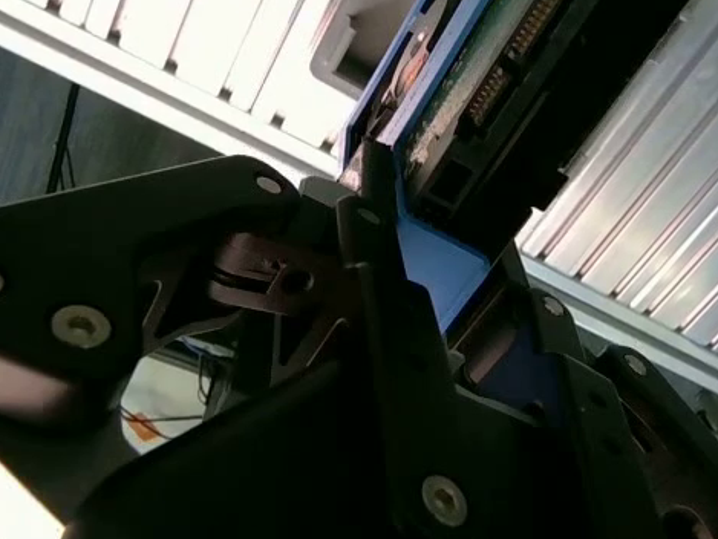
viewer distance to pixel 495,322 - 13.0 cm
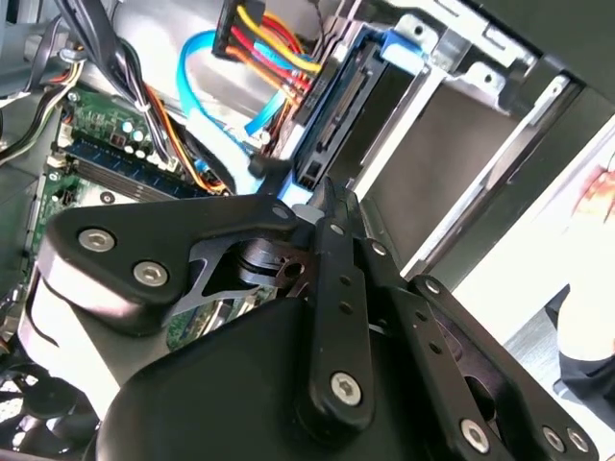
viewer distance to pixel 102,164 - 28.7 cm
